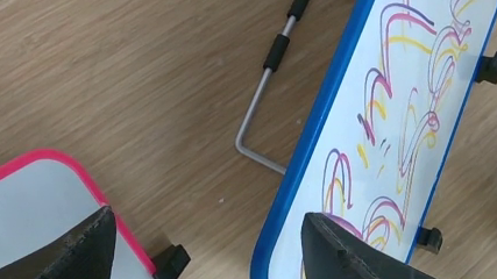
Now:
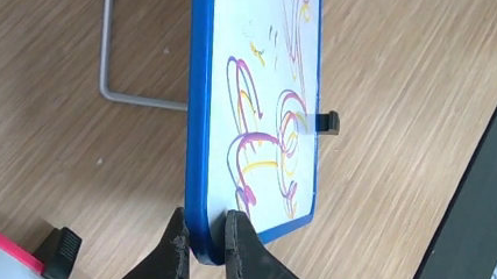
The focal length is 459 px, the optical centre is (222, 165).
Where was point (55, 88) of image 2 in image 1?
[201, 134]
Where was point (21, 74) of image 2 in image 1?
[179, 118]
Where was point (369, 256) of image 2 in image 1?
out of view
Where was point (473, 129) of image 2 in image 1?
out of view
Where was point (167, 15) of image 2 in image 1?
[305, 92]
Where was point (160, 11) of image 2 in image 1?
[300, 88]
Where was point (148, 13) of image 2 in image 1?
[290, 88]
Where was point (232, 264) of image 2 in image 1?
on the gripper
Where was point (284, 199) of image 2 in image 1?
hidden
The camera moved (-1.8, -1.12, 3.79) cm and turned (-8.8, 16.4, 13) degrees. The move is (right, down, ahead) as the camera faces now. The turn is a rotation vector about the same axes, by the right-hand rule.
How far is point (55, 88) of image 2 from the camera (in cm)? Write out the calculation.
In image 1: (201, 134)
Lens distortion: small
Without the rotation = (201, 134) rotated by (8.8, -16.4, -13) degrees = (47, 80)
Parallax in x = 47 − 55 = -8 px, too small to triangulate
Estimated depth ≈ 25.3 cm
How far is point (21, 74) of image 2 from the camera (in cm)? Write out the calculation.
In image 1: (179, 118)
Lens distortion: small
Without the rotation = (179, 118) rotated by (8.8, -16.4, -13) degrees = (17, 67)
Parallax in y = 67 − 74 = -7 px, too small to triangulate
Estimated depth ≈ 24.3 cm
